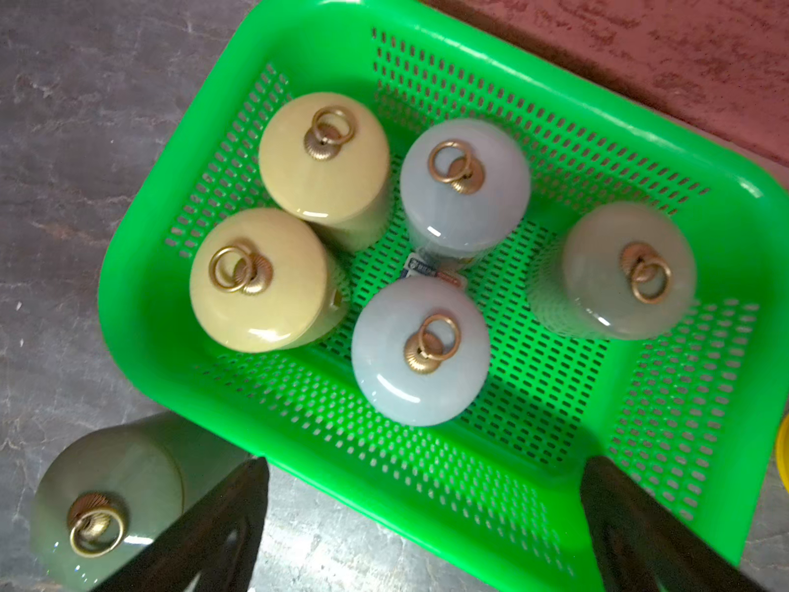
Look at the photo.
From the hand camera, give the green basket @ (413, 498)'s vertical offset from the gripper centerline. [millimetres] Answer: down: 84 millimetres
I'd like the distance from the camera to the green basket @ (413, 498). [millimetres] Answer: approx. 177 millimetres
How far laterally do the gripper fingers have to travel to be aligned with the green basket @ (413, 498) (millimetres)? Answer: left: 3 millimetres
